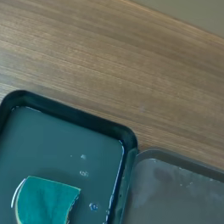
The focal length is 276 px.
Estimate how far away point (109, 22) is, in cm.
49.9
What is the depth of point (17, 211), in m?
0.311
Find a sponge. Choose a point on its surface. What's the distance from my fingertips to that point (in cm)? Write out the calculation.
Where the fingertips would meet: at (95, 187), depth ≈ 9.5 cm
Sponge: at (45, 208), depth ≈ 32.1 cm
Ahead = object depth - fingertip depth = 32.1 - 9.5 = 22.6 cm
Right of the fingertips ≈ -6.1 cm
Down from the fingertips ≈ 10.5 cm
Distance = √(ahead² + right² + down²) = √(22.6² + (-6.1)² + 10.5²) = 25.7 cm
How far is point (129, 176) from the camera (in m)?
0.369
